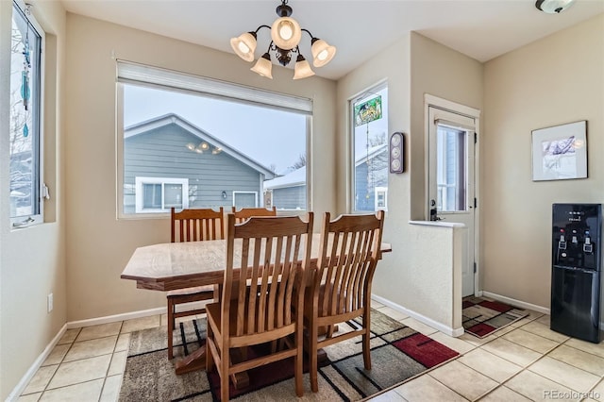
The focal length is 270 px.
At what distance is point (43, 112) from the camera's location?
6.73 ft

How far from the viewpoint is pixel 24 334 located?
1640 mm

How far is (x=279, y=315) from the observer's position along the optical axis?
146 cm

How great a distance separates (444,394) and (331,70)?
341cm

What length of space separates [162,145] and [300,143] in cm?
165

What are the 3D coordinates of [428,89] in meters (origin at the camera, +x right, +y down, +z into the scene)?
(1.31, -1.15, 2.77)

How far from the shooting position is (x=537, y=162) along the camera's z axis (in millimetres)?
2740

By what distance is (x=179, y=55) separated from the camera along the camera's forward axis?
2.78 metres

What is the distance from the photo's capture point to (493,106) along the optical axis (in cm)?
314

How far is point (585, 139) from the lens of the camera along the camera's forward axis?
242 cm

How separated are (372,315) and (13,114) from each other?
10.4ft

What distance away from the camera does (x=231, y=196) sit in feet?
10.2

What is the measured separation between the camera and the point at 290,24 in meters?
1.68

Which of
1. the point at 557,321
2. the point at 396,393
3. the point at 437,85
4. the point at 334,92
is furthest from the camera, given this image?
the point at 334,92

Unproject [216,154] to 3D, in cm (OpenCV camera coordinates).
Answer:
(-97, -53, 305)

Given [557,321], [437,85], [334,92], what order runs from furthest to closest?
1. [334,92]
2. [437,85]
3. [557,321]

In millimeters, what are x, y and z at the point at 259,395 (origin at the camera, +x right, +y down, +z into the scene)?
(-247, 1120, 1541)

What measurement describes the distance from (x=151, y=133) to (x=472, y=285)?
394 cm

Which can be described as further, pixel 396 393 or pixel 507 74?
pixel 507 74

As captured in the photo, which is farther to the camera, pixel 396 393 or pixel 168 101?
pixel 168 101

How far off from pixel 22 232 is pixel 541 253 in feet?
14.0

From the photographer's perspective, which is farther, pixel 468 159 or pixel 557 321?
pixel 468 159

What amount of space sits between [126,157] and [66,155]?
1.45 ft
